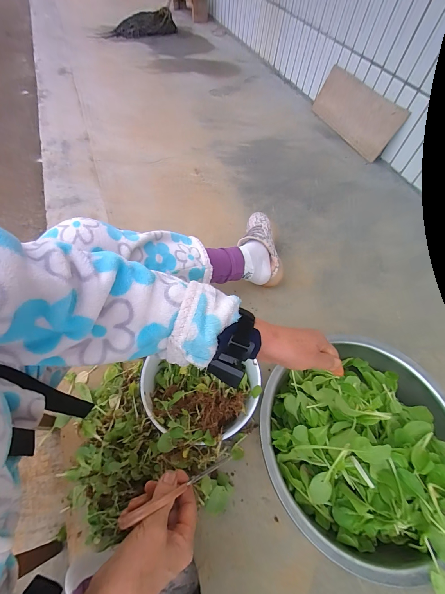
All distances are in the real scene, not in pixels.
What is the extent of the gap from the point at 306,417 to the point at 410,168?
1219 millimetres

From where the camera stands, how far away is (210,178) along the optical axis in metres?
1.030

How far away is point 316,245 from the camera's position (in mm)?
891

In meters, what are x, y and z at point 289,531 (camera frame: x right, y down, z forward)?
(0.124, 0.429, 0.484)

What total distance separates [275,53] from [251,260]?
1946 mm

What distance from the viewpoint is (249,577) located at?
455mm

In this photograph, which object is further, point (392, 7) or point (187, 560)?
point (392, 7)

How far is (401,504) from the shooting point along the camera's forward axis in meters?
0.399

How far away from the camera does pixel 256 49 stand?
1.983 metres

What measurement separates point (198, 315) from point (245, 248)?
1.457ft

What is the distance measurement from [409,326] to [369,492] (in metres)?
0.473

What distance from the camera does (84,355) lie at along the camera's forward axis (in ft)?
0.878

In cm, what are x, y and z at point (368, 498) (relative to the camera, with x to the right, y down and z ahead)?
(23.7, 32.8, 42.9)

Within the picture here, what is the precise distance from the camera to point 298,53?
64.57 inches

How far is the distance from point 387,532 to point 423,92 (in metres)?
1.412

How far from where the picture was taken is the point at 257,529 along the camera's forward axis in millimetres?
490

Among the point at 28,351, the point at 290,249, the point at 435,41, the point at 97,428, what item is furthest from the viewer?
the point at 435,41

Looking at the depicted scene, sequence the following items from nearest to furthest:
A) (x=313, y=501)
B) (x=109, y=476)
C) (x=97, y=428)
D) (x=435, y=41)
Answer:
(x=313, y=501)
(x=109, y=476)
(x=97, y=428)
(x=435, y=41)

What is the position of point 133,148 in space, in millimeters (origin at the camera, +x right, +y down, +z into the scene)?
(-382, -636, 1129)

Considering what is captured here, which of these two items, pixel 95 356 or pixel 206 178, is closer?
pixel 95 356

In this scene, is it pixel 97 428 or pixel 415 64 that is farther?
pixel 415 64

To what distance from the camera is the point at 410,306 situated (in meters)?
0.773

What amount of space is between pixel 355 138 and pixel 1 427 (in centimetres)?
162.4
